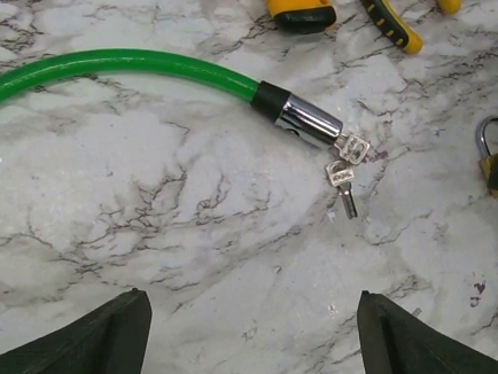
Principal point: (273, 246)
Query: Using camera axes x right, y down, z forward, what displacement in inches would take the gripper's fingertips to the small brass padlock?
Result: 6.4, -3.2, 6.8
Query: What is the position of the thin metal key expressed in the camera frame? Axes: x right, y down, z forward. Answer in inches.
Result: 1.8, -2.0, 11.9
